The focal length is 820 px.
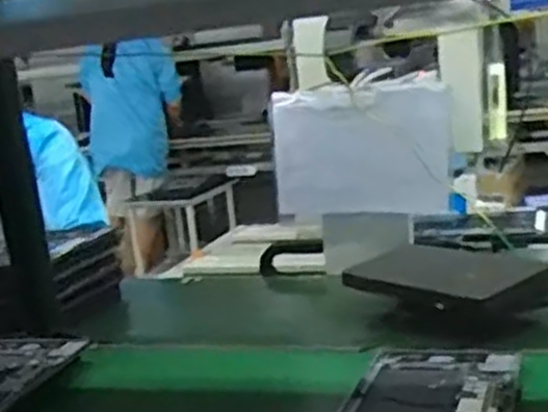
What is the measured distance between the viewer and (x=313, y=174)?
54.45 inches

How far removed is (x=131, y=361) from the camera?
1061 millimetres

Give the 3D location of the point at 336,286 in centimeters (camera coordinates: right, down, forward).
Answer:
(11.1, 14.6, 147.3)

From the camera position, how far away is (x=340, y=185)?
1366mm

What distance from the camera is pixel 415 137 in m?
1.292

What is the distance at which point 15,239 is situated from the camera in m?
1.225

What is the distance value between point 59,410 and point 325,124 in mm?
634

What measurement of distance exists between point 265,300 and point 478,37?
59.8 centimetres

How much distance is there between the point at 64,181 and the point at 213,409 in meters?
0.769

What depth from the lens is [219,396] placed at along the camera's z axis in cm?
98.7

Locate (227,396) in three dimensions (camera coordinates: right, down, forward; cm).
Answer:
(-5.7, 23.2, 98.4)

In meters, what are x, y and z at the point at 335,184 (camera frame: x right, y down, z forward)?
(0.101, -0.033, 1.370)

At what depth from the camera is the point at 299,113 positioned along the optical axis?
4.455ft

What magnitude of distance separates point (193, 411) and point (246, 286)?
53.2 centimetres

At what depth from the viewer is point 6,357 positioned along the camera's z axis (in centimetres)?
108.8

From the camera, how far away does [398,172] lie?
1.313 m
